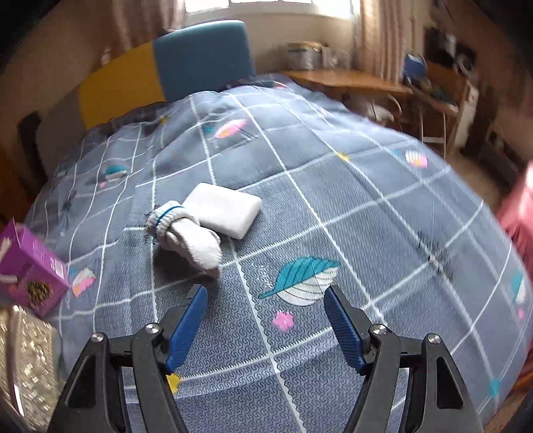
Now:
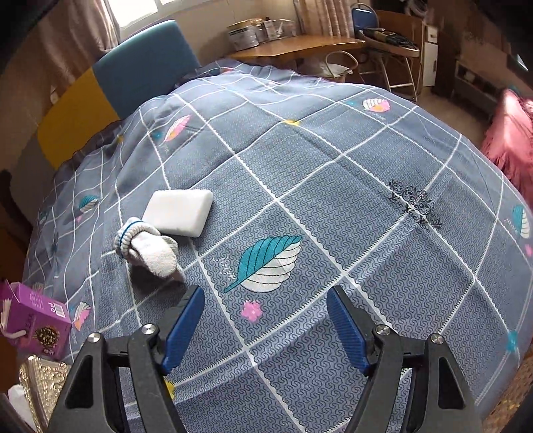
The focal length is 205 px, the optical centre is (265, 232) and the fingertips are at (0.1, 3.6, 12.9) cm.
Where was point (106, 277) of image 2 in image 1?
[125, 251]
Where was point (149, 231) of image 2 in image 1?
[192, 220]
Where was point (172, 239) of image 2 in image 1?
[216, 235]
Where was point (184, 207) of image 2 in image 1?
[231, 206]
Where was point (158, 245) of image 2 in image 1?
[204, 237]
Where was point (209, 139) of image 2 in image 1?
[262, 148]
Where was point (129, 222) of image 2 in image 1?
[169, 204]
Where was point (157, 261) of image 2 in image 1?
[203, 252]
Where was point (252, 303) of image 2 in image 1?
[285, 314]
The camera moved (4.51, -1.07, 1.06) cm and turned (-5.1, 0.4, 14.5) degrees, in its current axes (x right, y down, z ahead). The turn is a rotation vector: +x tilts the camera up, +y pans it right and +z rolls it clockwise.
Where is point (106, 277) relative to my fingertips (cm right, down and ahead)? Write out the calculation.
Same point in image 1: (125, 251)
Lens distortion: too large to triangulate
Depth ≈ 22.5 cm
Right of the camera ≈ -22.9 cm
Down from the camera ≈ 6.4 cm
From the fingertips = (right, down, depth) − fingertips = (-22.9, 6.4, 22.5) − (0.1, 3.6, 12.9) = (-23.0, 2.8, 9.6) cm
If I closed now, would that point be between the fingertips? no
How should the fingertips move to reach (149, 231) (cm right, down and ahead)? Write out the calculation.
Same point in image 1: (192, 220)
Lens distortion: too large to triangulate
Depth ≈ 20.6 cm
Right of the camera ≈ -13.1 cm
Down from the camera ≈ -0.1 cm
From the fingertips = (right, down, depth) − fingertips = (-13.1, -0.1, 20.6) − (0.1, 3.6, 12.9) = (-13.2, -3.7, 7.7) cm
If I closed now, would that point be between the fingertips? no
